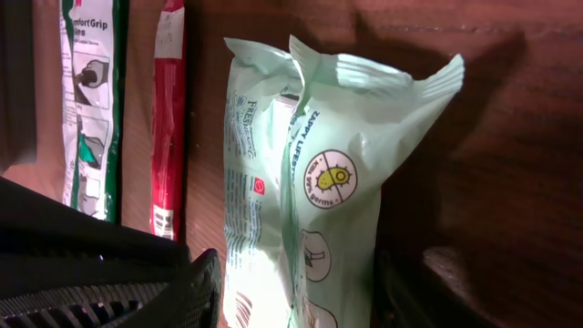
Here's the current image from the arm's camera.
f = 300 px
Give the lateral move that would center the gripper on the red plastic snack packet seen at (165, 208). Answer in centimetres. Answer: Left: 7.1 cm
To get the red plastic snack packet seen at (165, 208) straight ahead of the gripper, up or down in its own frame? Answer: Down
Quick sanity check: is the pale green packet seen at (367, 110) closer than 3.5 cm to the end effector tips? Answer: No
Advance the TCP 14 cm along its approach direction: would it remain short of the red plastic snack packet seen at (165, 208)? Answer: No
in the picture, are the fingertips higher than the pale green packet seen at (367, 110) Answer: No
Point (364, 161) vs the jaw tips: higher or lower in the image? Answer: Higher
